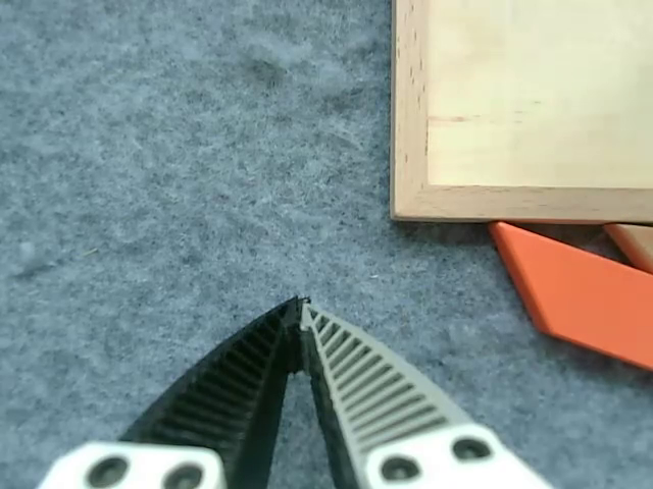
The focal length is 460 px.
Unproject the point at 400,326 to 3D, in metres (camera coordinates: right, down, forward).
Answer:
(0.022, 0.024, 0.135)

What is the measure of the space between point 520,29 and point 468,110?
0.095 feet

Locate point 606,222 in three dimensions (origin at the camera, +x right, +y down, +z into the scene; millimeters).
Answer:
(79, -6, 130)

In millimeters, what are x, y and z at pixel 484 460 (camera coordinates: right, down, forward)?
(24, 34, 72)

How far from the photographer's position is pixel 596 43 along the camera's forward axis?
0.139 metres

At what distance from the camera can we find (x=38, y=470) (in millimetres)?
131

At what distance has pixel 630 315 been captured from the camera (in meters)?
0.125

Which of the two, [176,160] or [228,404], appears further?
[176,160]

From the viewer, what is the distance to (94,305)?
0.441 feet

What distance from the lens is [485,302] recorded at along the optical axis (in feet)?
0.444

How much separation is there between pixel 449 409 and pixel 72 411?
10.8cm

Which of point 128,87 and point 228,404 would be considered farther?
point 128,87

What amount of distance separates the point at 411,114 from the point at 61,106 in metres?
0.104

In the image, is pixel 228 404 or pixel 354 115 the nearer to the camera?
pixel 228 404

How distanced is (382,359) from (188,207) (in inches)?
2.90

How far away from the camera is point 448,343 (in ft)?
0.441

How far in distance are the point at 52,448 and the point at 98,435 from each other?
0.045 ft

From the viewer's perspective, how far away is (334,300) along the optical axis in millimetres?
135

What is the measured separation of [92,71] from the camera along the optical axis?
0.456ft

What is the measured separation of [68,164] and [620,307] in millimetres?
162

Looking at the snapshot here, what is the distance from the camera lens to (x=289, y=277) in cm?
13.5
